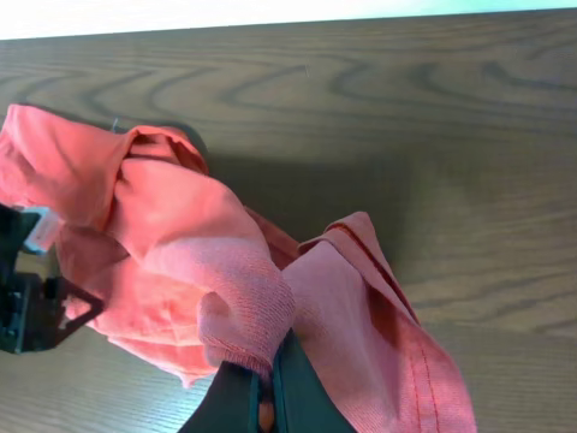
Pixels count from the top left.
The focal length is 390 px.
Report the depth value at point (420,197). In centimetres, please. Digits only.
42

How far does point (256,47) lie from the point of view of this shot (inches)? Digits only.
19

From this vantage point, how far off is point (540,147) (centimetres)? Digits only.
41

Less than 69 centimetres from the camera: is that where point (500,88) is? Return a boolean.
true

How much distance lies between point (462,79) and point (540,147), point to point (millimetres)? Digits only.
108

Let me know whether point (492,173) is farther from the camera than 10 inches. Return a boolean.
true

